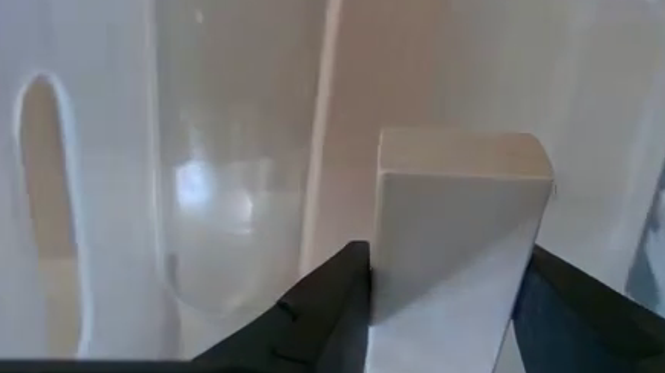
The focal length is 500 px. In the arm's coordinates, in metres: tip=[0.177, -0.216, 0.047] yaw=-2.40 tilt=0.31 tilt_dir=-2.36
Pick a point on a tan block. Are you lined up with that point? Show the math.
Tan block: at (453, 252)
Going straight down, the gripper lands at: (444, 266)
Gap right in the picture ≈ -0.004 m
Gap up in the picture ≈ 0.010 m
Picture right, in the arm's axes = (cos(yaw), sin(yaw)) = (cos(-2.40), sin(-2.40)) = (-0.737, -0.675)
Picture up, in the arm's axes = (-sin(yaw), cos(yaw)) = (0.675, -0.737)
Move = gap right × picture right + gap up × picture up = -0.004 × (-0.737, -0.675) + 0.010 × (0.675, -0.737) = (0.010, -0.005) m
Target = tip + move = (0.177, -0.216) + (0.010, -0.005) = (0.187, -0.221) m
Distance to move = √(0.010² + (-0.005)²) = 0.011 m
Lined up (within 0.02 m)? 0.011 < 0.02, so yes
